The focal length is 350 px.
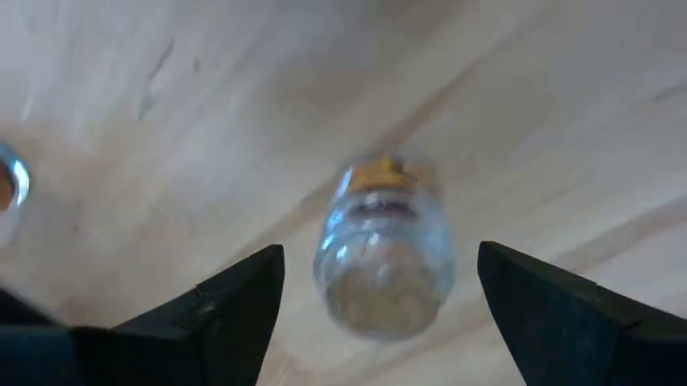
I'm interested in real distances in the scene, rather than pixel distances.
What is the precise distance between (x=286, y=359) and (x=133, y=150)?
151 millimetres

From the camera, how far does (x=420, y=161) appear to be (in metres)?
0.139

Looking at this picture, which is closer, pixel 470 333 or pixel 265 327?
pixel 265 327

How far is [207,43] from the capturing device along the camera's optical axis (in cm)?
12.7

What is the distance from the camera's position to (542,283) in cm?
7.5

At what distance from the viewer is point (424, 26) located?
0.376 feet

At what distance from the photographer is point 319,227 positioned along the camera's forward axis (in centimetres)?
16.2

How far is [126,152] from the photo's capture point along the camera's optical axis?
0.156 meters

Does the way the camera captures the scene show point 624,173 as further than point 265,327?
Yes

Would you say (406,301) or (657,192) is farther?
(657,192)

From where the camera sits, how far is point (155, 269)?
193 millimetres

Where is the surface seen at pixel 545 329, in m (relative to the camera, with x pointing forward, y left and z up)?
(0.074, -0.043, -0.029)

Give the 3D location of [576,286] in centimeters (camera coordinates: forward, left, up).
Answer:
(7.2, -4.8, -1.9)

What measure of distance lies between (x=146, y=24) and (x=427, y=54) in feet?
0.336

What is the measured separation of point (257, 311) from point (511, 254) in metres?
0.066

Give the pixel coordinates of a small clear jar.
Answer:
(383,249)

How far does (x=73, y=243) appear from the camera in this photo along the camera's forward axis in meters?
0.192

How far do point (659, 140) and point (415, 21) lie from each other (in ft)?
0.317
